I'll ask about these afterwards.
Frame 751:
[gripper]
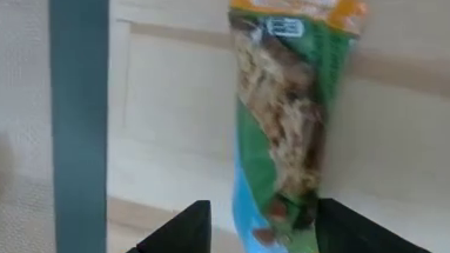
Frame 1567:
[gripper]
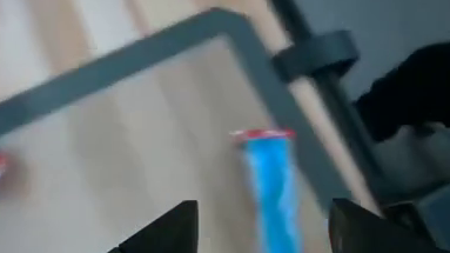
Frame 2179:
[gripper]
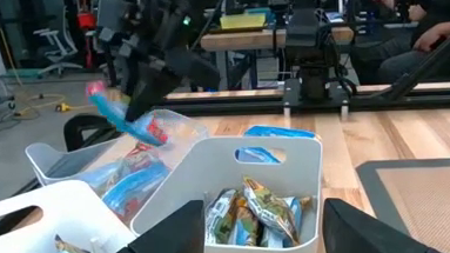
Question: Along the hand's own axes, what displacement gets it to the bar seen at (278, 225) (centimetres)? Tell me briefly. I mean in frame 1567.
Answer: Should be 1.9cm to the right, 7.1cm down and 11.6cm forward.

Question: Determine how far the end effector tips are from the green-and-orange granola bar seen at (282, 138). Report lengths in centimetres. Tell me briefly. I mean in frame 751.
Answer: roughly 2.4cm

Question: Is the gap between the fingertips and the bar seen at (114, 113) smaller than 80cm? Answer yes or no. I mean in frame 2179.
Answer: yes

